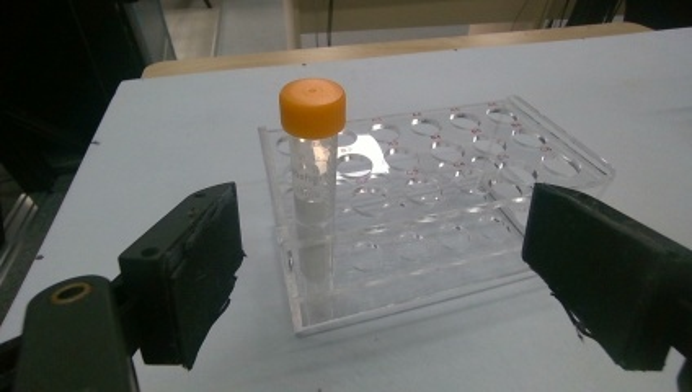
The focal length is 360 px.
Measured across, the orange cap comes to 19mm.
